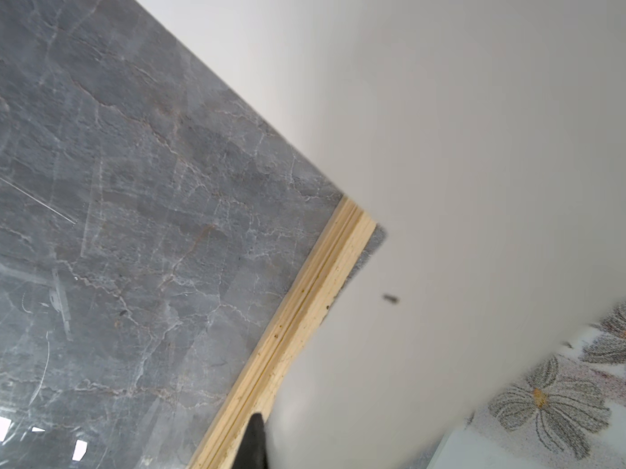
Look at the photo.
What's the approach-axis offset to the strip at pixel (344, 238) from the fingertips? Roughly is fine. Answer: 11 centimeters from the fingertips.
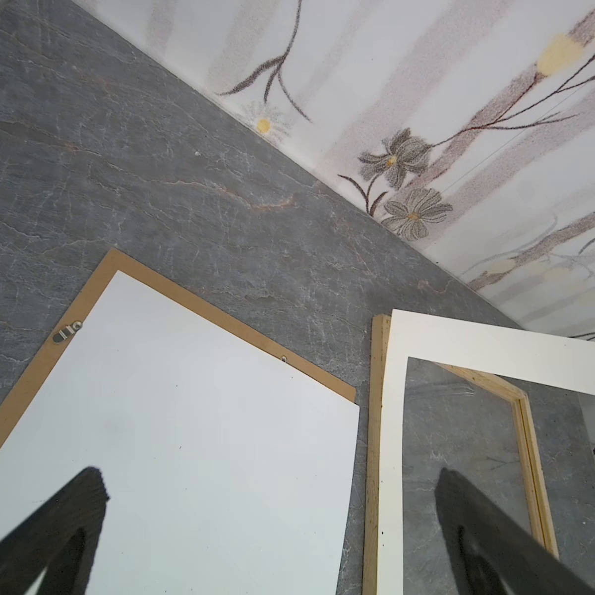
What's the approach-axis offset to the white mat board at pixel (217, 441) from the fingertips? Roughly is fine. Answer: 15 centimeters from the fingertips.
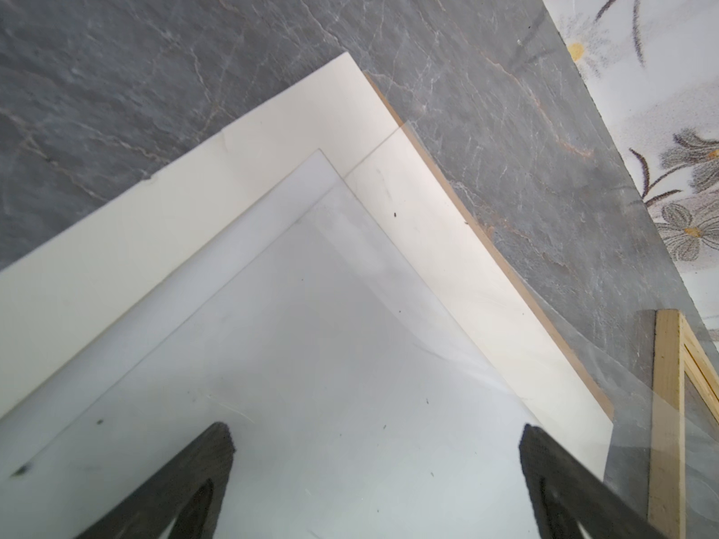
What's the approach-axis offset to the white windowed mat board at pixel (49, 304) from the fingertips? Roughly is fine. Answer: 1 centimeter from the fingertips.
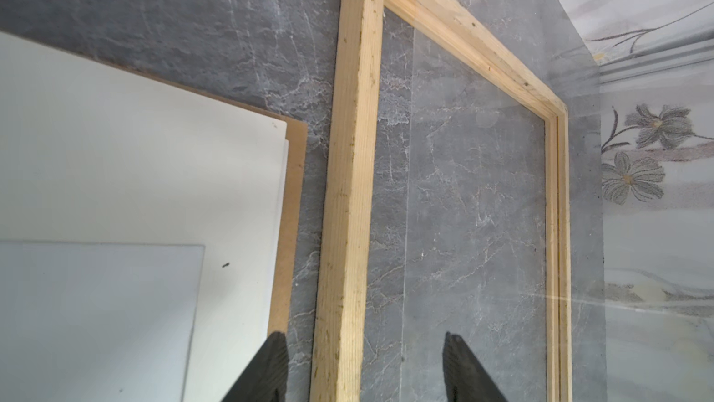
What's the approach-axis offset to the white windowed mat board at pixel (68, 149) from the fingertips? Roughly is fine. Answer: 2 centimeters from the fingertips.
